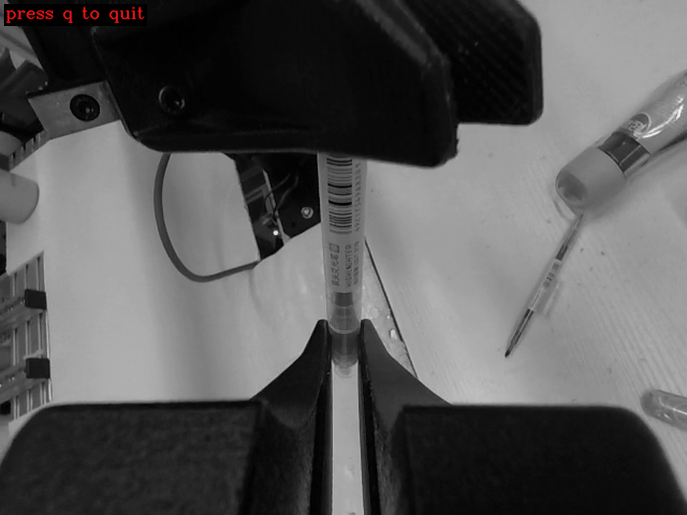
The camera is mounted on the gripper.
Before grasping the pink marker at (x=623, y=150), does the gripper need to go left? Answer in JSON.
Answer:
{"result": false}
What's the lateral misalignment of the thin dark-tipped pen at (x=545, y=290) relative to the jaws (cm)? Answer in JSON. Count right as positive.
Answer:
{"right_cm": 16.6}
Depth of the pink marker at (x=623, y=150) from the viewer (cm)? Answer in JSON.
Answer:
{"result_cm": 32.4}
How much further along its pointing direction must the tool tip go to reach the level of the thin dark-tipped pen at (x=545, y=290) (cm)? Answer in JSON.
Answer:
{"result_cm": 13.1}
